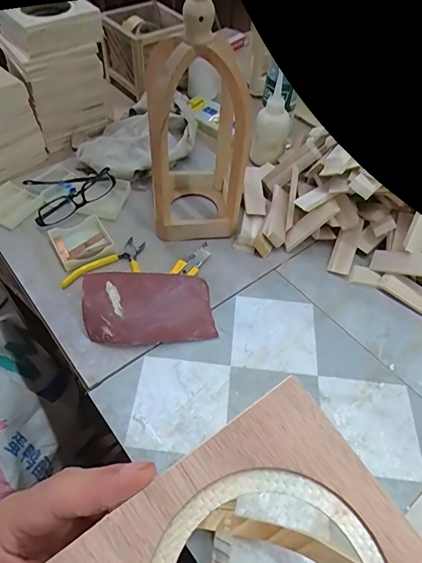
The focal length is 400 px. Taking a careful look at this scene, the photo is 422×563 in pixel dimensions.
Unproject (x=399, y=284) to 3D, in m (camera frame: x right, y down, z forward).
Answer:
(0.259, 0.004, 0.546)

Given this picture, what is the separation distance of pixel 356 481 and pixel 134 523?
9.1 cm

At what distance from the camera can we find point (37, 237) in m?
0.567

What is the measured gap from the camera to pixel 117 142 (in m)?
0.648

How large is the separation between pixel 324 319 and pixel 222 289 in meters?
0.139

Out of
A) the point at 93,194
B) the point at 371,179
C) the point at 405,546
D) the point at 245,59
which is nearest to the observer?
the point at 405,546

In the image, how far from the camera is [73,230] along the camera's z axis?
57.9 centimetres

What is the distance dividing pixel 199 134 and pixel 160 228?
0.255 m

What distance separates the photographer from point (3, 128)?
638mm

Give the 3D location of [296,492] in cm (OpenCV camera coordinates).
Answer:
(3.5, 8.7, 16.3)

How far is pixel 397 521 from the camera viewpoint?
0.520ft

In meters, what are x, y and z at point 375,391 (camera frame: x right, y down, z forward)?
(0.193, 0.129, 0.465)

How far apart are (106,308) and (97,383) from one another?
8.6 centimetres

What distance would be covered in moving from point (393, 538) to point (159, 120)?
0.415 meters

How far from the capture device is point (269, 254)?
582 millimetres

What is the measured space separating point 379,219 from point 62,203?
1.505 ft

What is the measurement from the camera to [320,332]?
1.673 ft

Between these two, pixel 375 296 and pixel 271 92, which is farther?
pixel 271 92

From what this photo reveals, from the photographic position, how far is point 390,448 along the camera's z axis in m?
0.427

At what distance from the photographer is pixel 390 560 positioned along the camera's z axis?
0.503 ft

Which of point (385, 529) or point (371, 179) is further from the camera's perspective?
point (371, 179)

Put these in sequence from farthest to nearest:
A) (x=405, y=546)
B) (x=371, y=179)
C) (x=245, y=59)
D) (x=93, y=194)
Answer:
(x=245, y=59) > (x=93, y=194) > (x=371, y=179) > (x=405, y=546)

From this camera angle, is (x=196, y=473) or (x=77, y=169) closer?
(x=196, y=473)
